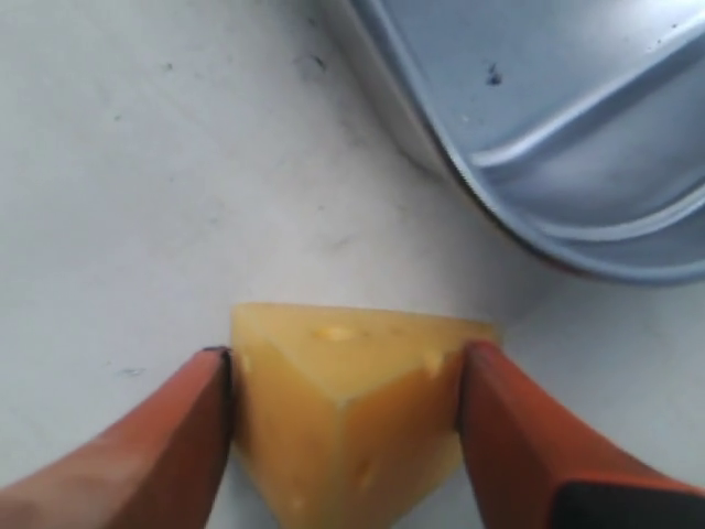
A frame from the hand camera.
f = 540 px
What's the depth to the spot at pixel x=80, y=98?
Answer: Roughly 105 mm from the viewpoint.
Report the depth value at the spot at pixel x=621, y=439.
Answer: About 147 mm.
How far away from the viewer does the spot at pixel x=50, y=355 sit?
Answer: 113 mm from the camera.
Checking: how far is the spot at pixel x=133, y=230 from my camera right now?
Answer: The spot at pixel x=133, y=230 sits about 112 mm away.
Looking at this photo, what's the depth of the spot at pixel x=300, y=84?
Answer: Close to 112 mm.
